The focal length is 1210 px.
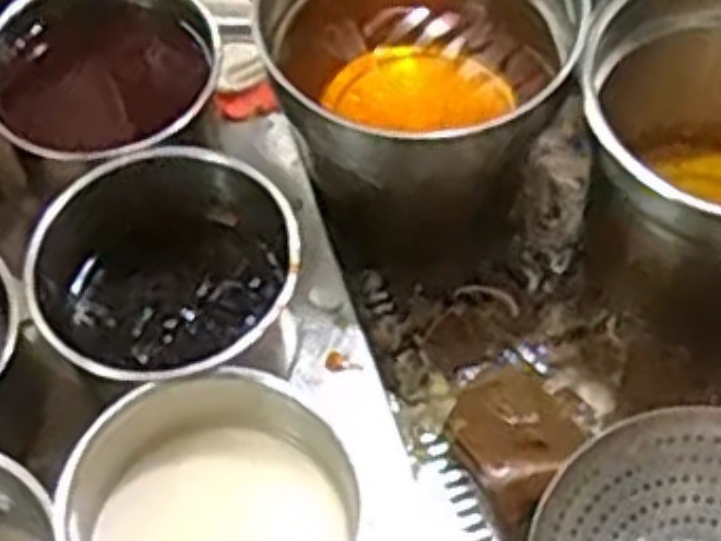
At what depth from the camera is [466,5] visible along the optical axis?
2.942ft

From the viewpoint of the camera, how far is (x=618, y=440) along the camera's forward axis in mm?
819

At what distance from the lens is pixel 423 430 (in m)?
0.882

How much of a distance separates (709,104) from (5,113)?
0.517m

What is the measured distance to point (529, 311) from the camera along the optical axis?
0.917m

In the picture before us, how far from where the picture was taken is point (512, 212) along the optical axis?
0.965m

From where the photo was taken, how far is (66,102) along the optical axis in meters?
0.936

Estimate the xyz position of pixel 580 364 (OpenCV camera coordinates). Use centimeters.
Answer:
(16.5, 7.1, 90.4)

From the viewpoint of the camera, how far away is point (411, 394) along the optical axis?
900mm

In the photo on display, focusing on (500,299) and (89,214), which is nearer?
(89,214)

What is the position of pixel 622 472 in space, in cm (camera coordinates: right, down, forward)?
(17.8, 13.7, 81.9)

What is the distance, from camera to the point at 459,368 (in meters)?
0.907

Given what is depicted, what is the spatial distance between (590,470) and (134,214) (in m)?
0.356

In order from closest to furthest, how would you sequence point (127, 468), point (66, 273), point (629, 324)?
point (127, 468) → point (66, 273) → point (629, 324)

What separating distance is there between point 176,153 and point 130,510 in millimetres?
237

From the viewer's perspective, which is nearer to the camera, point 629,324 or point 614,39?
point 614,39

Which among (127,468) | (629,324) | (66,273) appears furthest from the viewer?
(629,324)

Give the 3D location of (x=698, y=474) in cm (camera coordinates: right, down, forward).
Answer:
(22.9, 13.8, 81.4)

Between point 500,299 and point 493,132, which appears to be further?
point 500,299

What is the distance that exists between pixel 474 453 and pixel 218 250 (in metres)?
0.234

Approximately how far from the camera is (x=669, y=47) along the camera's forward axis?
0.838 meters

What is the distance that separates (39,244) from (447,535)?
334 millimetres
